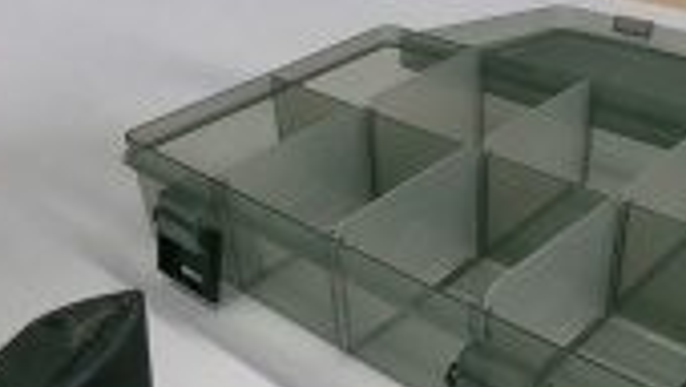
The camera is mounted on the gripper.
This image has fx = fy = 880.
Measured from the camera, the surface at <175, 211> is 270 mm away.
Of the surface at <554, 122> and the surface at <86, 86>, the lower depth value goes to the surface at <554, 122>.
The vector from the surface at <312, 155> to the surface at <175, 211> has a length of 48 mm.
